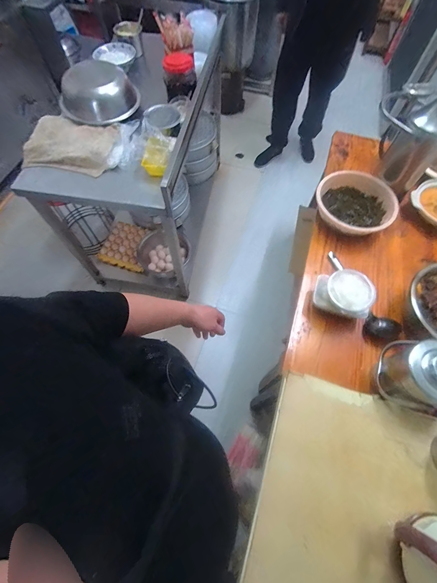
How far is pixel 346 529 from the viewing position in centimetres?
59.2

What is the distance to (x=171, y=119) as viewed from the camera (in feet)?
3.41

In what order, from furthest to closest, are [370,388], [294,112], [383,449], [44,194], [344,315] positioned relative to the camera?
[294,112]
[44,194]
[344,315]
[370,388]
[383,449]

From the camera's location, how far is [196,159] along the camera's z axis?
1.78m

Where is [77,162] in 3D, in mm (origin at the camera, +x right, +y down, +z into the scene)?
(-519, -475, 1009)

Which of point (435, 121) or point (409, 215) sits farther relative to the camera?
point (409, 215)

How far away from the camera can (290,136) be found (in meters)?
2.17

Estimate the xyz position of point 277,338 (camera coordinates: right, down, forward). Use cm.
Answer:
(36.4, 28.7, 169.3)

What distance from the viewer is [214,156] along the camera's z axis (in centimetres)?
187.6

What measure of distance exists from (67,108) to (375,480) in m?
1.59

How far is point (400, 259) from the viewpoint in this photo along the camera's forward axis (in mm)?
979

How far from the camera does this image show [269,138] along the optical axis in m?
2.18

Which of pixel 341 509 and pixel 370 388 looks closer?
pixel 341 509

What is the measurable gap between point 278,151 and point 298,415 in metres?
2.10

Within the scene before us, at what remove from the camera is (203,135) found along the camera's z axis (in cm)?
167.9

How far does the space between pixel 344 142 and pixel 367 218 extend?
46.9cm

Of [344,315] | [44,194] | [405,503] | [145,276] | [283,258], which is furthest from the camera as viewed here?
[283,258]

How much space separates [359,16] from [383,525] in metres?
2.21

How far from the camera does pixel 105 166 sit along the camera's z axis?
1.01 m

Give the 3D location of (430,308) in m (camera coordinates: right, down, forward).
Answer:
(0.622, 0.048, 0.807)

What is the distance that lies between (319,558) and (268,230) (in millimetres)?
1608

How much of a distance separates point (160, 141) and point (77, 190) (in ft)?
1.20

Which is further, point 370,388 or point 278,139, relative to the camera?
point 278,139
